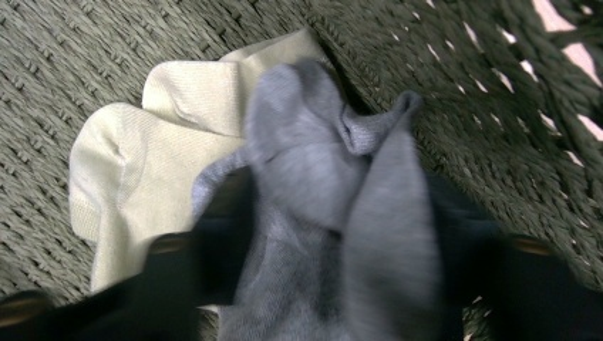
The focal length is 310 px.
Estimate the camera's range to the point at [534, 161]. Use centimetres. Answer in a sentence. The point at [534, 161] sits about 9.0 cm away.
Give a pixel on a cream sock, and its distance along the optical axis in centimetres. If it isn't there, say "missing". [134, 176], 13.6 cm
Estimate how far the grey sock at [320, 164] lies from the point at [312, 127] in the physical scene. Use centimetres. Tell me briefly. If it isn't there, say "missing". Somewhere around 1.5 cm.
